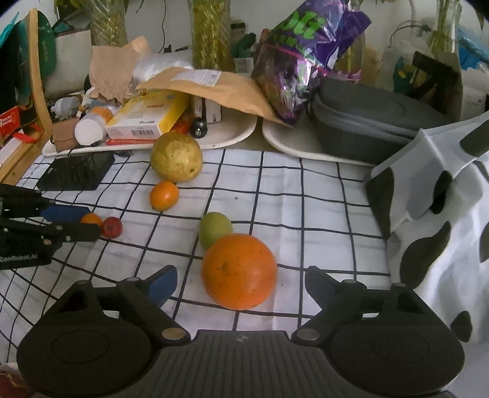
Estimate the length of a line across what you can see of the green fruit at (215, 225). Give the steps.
Real span ≈ 2.9 cm
Opposite edges: (198, 237), (227, 218)
Apparent span = sqrt((227 - 198)^2 + (237 - 218)^2) = 35 px
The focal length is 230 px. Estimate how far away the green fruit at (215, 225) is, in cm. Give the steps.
Distance = focal length * real span / apparent span = 230 * 2.9 / 35 = 19.1 cm
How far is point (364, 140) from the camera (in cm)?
20.7
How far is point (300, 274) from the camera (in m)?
0.175
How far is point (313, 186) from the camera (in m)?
0.235
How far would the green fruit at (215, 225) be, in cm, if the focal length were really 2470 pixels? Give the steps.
Distance = focal length * real span / apparent span = 2470 * 2.9 / 35 = 204.7 cm
